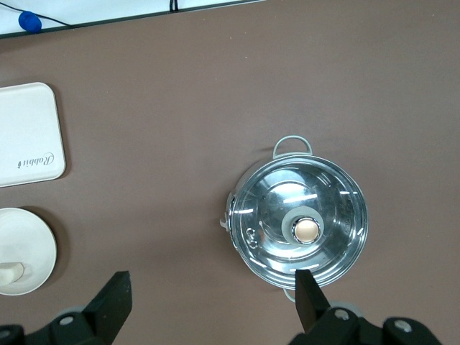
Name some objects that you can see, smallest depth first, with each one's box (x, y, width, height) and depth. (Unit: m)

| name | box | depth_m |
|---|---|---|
| pot with glass lid | [221, 136, 147, 154] | 0.469 |
| blue round object | [19, 12, 23, 21] | 0.610 |
| white plastic box | [0, 83, 65, 105] | 0.627 |
| white round lid | [0, 208, 57, 87] | 0.636 |

